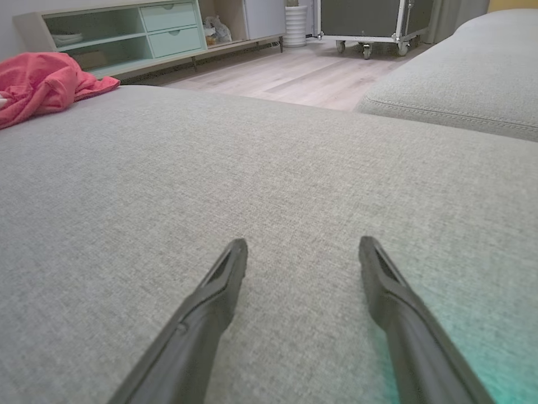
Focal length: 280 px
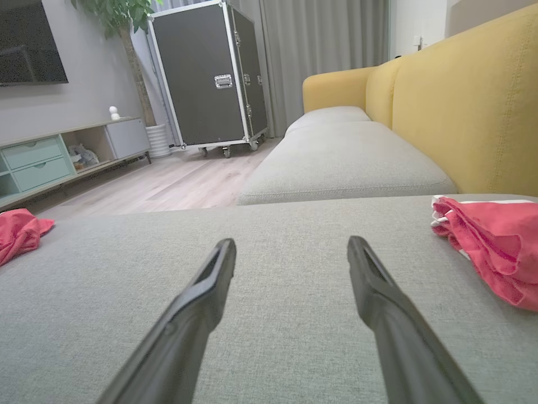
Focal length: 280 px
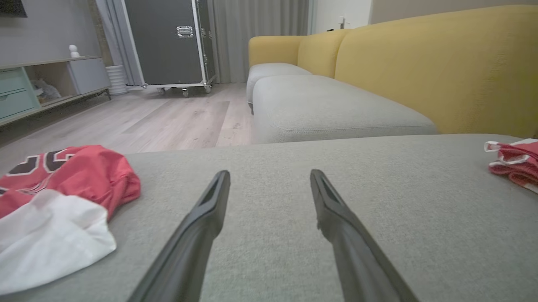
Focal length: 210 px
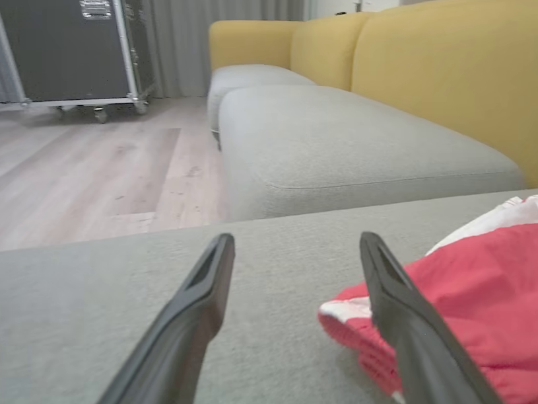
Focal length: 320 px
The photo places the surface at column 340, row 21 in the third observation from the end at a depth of 325 centimetres.
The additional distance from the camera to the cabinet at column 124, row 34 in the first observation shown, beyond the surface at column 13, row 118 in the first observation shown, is 162 centimetres.
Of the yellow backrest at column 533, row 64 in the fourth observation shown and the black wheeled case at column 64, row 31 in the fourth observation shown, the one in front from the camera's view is the yellow backrest.
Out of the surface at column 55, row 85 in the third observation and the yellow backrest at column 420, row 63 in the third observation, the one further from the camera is the surface at column 55, row 85 in the third observation.
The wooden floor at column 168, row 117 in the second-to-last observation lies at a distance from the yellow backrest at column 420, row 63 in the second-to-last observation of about 179 centimetres.
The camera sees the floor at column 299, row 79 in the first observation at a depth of 196 centimetres.
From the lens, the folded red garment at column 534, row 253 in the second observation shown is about 19 centimetres away.
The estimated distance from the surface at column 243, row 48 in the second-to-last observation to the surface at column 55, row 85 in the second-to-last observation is 242 centimetres.
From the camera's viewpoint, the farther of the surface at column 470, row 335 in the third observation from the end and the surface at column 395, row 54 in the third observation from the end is the surface at column 395, row 54 in the third observation from the end.
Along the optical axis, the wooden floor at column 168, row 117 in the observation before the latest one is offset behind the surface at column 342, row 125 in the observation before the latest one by 118 centimetres.
